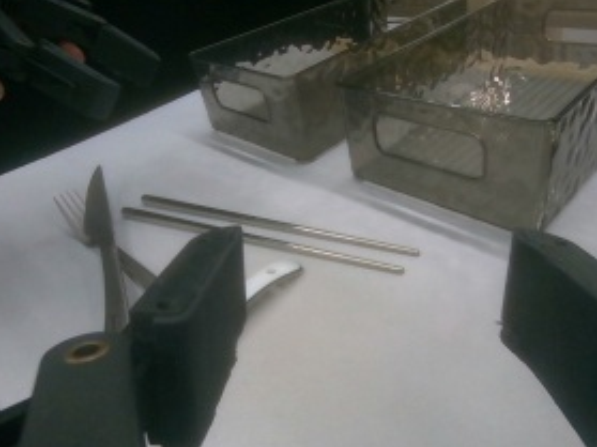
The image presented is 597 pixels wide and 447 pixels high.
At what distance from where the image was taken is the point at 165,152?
1.546ft

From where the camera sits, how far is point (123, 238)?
0.362 m

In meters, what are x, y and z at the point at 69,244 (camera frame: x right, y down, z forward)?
(-0.176, 0.017, 0.372)

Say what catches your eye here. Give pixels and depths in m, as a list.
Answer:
- knife [101,236]: 0.355 m

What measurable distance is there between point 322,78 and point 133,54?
0.139 m

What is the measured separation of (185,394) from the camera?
0.073 metres

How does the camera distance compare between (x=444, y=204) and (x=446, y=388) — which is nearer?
(x=446, y=388)

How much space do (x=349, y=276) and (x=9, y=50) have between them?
21.5 centimetres

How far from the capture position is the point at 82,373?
0.065 meters

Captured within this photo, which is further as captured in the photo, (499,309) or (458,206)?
(458,206)

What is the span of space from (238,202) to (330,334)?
161 mm

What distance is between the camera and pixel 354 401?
8.32 inches

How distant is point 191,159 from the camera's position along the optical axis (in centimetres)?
44.9

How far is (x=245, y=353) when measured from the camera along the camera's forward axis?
0.247 meters

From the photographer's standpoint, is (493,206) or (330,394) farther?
(493,206)

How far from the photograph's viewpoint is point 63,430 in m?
0.055

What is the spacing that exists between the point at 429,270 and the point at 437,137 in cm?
8.3

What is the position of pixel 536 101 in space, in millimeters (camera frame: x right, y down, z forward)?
(215, -110, 404)
